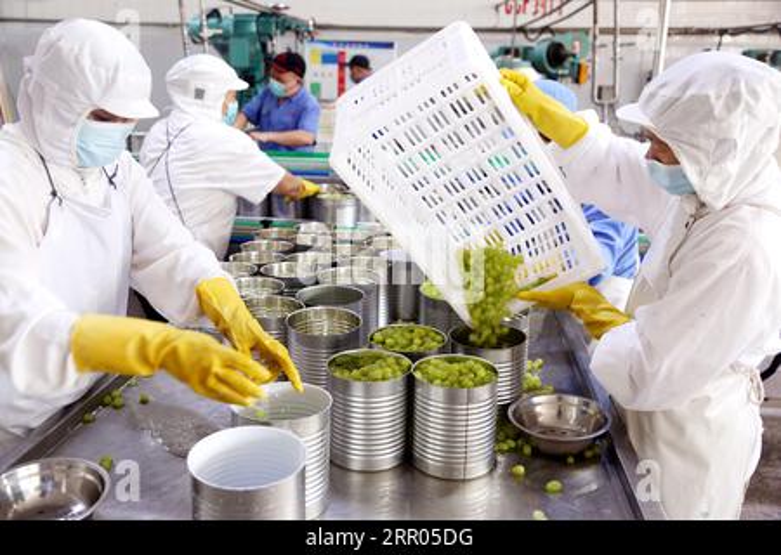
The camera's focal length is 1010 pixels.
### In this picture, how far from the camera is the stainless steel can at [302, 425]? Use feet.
5.2 ft

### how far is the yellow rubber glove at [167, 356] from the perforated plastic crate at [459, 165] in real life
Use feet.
2.2 ft

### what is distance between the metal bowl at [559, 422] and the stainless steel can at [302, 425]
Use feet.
1.9 ft

